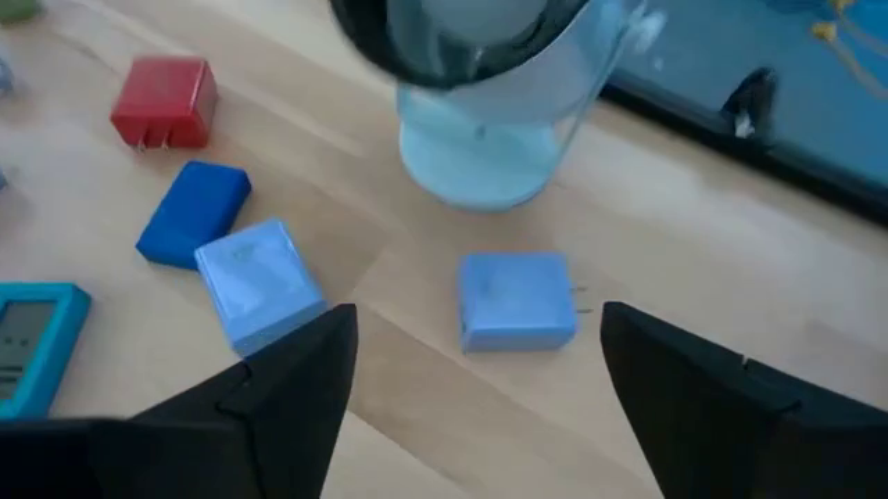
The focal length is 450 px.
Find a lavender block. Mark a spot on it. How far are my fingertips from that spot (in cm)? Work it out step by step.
Where the fingertips would meet: at (485, 323), depth ≈ 10.9 cm
Lavender block: at (516, 297), depth ≈ 22.2 cm
Ahead = object depth - fingertip depth = 22.2 - 10.9 = 11.3 cm
Right of the fingertips ≈ 2.7 cm
Down from the fingertips ≈ 0.6 cm
Straight-line distance = √(ahead² + right² + down²) = √(11.3² + 2.7² + 0.6²) = 11.6 cm
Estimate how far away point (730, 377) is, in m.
0.067
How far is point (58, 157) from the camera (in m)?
0.271
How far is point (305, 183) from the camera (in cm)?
27.9
